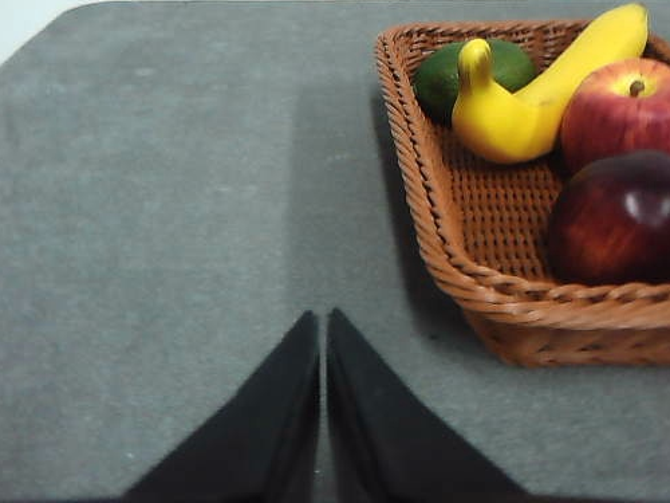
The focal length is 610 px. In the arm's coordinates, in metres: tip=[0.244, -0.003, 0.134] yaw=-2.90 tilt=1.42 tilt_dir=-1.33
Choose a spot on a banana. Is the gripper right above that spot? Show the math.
Banana: at (542, 87)
Going straight down, the gripper lands: below the image
Error right in the image ≈ 0.132 m
Error up in the image ≈ 0.258 m
Image right, in the arm's axes = (cos(yaw), sin(yaw)) = (cos(-2.90), sin(-2.90)) = (-0.971, -0.239)
Image up, in the arm's axes = (-sin(yaw), cos(yaw)) = (0.239, -0.971)
Move = error right × image right + error up × image up = 0.132 × (-0.971, -0.239) + 0.258 × (0.239, -0.971) = (-0.067, -0.282) m
Target = tip + move = (0.244, -0.003) + (-0.067, -0.282) = (0.177, -0.285) m
Distance to move = √((-0.067)² + (-0.282)²) = 0.290 m
Lined up (within 0.02 m)? 0.290 ≥ 0.02, so no
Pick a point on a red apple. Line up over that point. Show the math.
Red apple: at (634, 113)
Going straight down, the gripper lands: below the image
Error right in the image ≈ 0.156 m
Error up in the image ≈ 0.192 m
Image right, in the arm's axes = (cos(yaw), sin(yaw)) = (cos(-2.90), sin(-2.90)) = (-0.971, -0.239)
Image up, in the arm's axes = (-sin(yaw), cos(yaw)) = (0.239, -0.971)
Move = error right × image right + error up × image up = 0.156 × (-0.971, -0.239) + 0.192 × (0.239, -0.971) = (-0.106, -0.224) m
Target = tip + move = (0.244, -0.003) + (-0.106, -0.224) = (0.138, -0.227) m
Distance to move = √((-0.106)² + (-0.224)²) = 0.248 m
Lined up already (within 0.02 m)? 0.248 ≥ 0.02, so no
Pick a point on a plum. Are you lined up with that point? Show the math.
Plum: at (629, 216)
Going straight down, the gripper lands: below the image
Error right in the image ≈ 0.124 m
Error up in the image ≈ 0.117 m
Image right, in the arm's axes = (cos(yaw), sin(yaw)) = (cos(-2.90), sin(-2.90)) = (-0.971, -0.239)
Image up, in the arm's axes = (-sin(yaw), cos(yaw)) = (0.239, -0.971)
Move = error right × image right + error up × image up = 0.124 × (-0.971, -0.239) + 0.117 × (0.239, -0.971) = (-0.092, -0.143) m
Target = tip + move = (0.244, -0.003) + (-0.092, -0.143) = (0.152, -0.146) m
Distance to move = √((-0.092)² + (-0.143)²) = 0.170 m
Lined up (within 0.02 m)? 0.170 ≥ 0.02, so no
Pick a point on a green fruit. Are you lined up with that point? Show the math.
Green fruit: at (446, 75)
Going straight down, the gripper lands: below the image
Error right in the image ≈ 0.080 m
Error up in the image ≈ 0.286 m
Image right, in the arm's axes = (cos(yaw), sin(yaw)) = (cos(-2.90), sin(-2.90)) = (-0.971, -0.239)
Image up, in the arm's axes = (-sin(yaw), cos(yaw)) = (0.239, -0.971)
Move = error right × image right + error up × image up = 0.080 × (-0.971, -0.239) + 0.286 × (0.239, -0.971) = (-0.009, -0.297) m
Target = tip + move = (0.244, -0.003) + (-0.009, -0.297) = (0.235, -0.300) m
Distance to move = √((-0.009)² + (-0.297)²) = 0.297 m
Lined up (within 0.02 m)? 0.297 ≥ 0.02, so no
